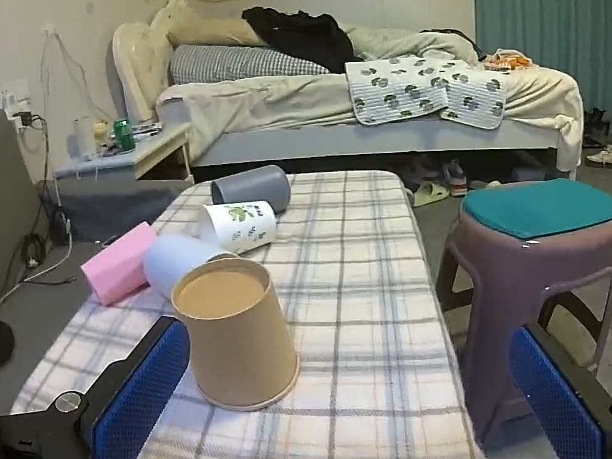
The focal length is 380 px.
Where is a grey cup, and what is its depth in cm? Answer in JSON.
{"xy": [266, 182], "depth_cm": 52.3}
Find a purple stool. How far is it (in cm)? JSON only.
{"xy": [522, 280], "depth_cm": 53.9}
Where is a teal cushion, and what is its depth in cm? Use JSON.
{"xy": [545, 207], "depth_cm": 61.0}
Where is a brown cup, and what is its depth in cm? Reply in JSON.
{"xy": [245, 361], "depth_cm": 23.6}
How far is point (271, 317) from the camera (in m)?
0.25
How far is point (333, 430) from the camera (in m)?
0.23
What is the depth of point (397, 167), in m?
2.01
